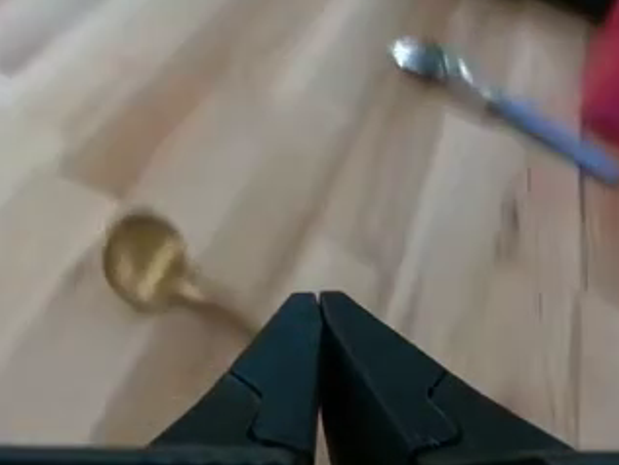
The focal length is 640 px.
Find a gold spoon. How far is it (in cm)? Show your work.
Position in the image: (147, 264)
Opposite edges: (139, 310), (193, 268)
Apparent span = sqrt((193 - 139)^2 + (310 - 268)^2) = 68 px
Actual span: about 3.0 cm
Distance = focal length * actual span / apparent span = 640 * 3.0 / 68 = 28.2 cm
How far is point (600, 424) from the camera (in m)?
0.276
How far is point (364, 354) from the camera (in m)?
0.080
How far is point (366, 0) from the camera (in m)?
0.468
